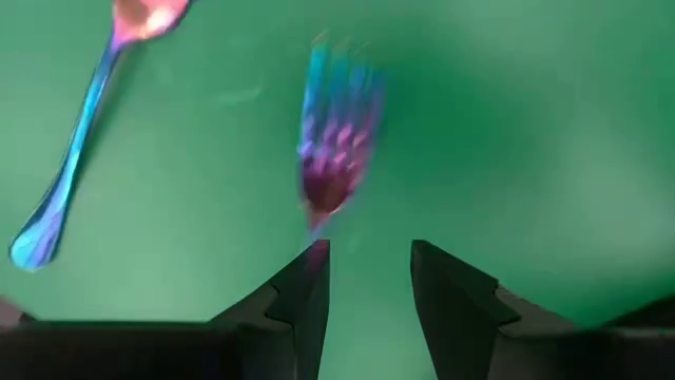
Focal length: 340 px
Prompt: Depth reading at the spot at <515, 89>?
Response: 11 centimeters.

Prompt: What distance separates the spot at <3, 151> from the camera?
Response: 15 centimeters.

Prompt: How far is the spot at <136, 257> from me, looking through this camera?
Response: 16 centimeters.

